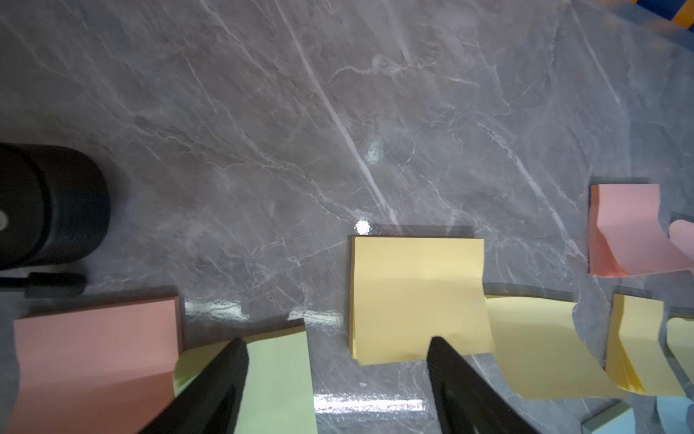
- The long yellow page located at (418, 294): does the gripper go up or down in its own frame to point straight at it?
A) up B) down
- B
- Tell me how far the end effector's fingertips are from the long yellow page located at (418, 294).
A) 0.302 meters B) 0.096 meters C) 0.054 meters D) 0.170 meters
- B
